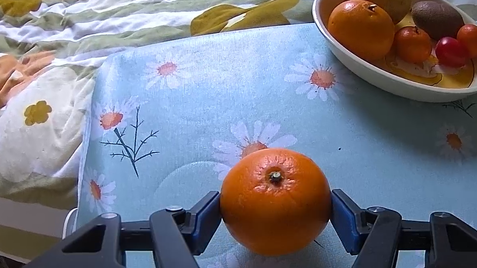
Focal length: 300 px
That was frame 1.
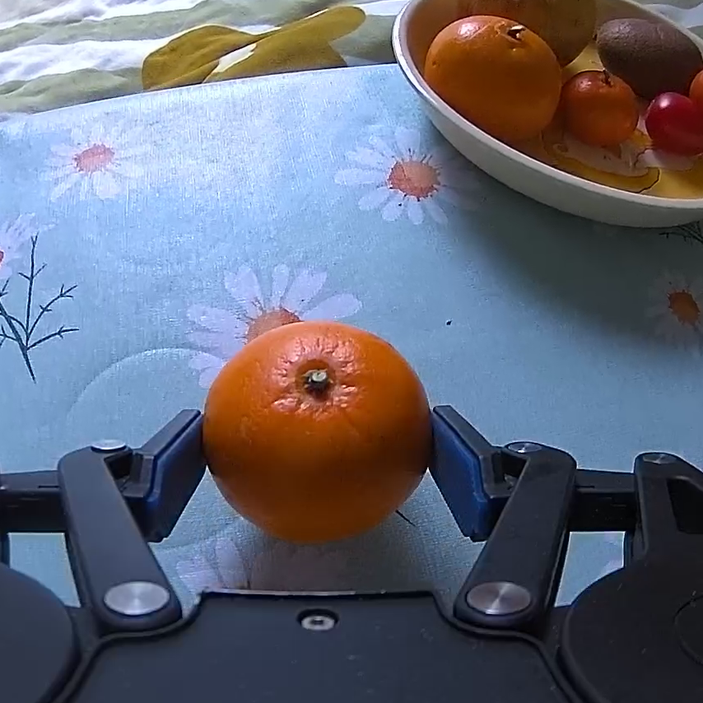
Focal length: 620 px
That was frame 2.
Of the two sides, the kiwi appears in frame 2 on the right.
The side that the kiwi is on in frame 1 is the right.
